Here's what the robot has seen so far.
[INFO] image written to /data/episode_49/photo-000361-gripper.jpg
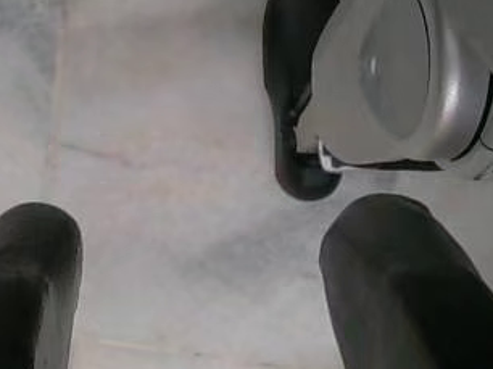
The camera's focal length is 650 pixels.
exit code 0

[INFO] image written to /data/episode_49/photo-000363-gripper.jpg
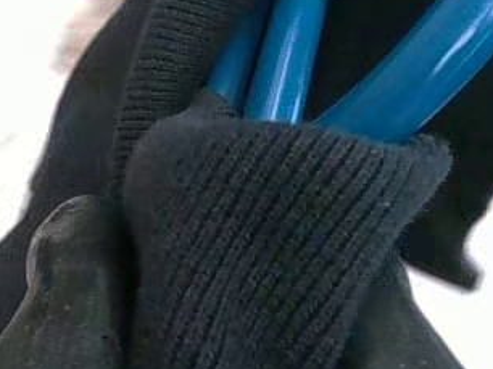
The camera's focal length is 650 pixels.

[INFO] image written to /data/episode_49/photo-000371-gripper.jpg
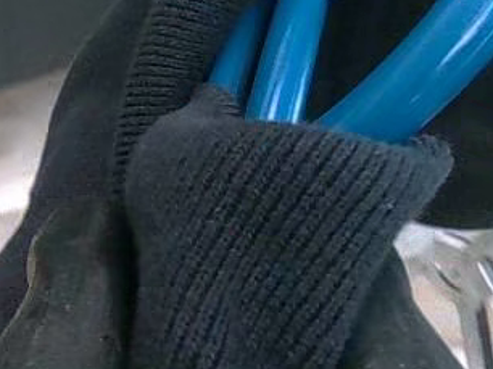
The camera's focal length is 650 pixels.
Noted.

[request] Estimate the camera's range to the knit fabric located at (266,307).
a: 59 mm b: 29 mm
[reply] a
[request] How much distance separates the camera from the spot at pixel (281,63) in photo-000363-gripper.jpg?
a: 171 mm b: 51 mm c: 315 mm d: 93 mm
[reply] d
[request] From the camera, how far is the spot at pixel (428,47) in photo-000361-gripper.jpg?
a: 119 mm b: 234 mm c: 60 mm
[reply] b
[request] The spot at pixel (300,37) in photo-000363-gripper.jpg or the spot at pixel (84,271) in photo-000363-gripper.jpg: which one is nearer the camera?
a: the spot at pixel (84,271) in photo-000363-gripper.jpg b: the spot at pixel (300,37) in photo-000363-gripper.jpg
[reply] a
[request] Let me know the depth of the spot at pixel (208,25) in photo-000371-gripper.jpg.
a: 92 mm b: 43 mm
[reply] a
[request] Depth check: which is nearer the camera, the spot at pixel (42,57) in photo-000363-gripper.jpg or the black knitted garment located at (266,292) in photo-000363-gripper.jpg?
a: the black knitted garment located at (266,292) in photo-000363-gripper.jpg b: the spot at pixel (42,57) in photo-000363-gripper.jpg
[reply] a
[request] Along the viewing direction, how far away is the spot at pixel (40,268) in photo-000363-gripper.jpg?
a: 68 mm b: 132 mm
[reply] a
